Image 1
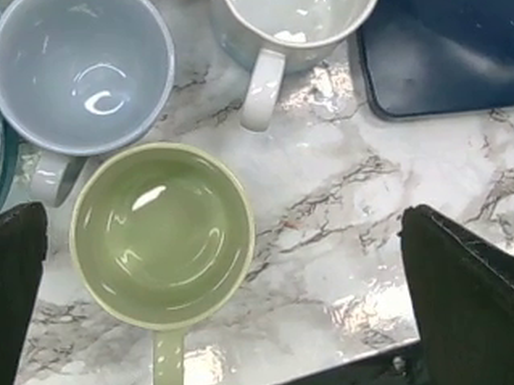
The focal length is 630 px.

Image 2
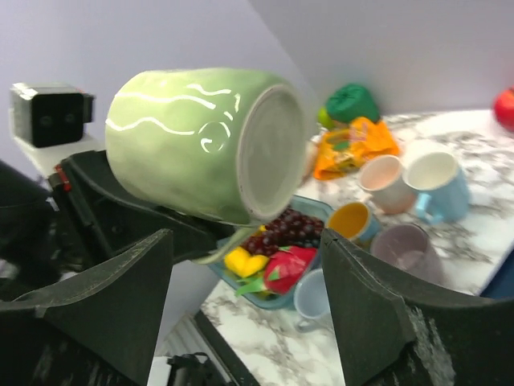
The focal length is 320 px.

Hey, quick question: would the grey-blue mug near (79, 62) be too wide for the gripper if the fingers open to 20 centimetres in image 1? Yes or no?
No

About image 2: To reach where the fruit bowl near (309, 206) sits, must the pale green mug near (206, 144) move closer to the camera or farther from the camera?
Farther

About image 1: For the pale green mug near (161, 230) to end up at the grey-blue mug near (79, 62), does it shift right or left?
Left

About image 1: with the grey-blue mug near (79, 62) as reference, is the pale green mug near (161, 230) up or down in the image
Down

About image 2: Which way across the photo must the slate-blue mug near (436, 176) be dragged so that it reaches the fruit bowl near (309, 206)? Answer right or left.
Left

